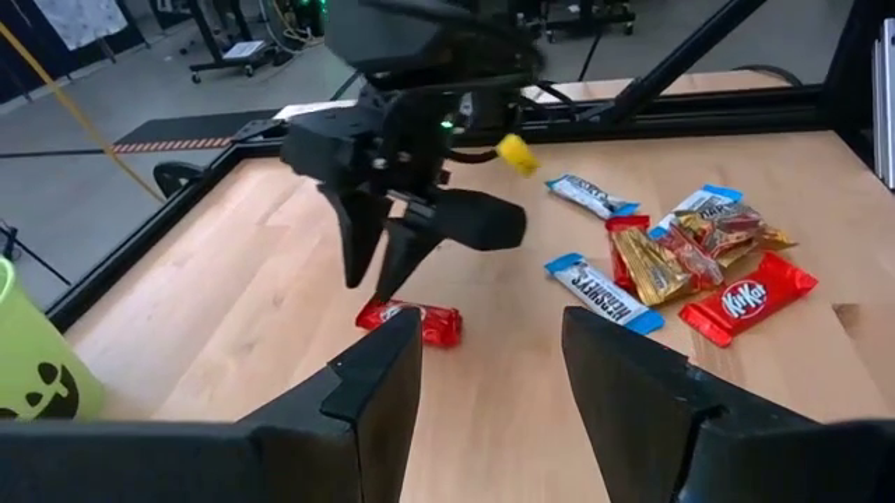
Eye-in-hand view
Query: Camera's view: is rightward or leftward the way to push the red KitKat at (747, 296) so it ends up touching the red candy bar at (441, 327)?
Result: leftward
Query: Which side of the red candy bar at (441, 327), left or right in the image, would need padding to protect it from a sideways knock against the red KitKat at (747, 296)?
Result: right
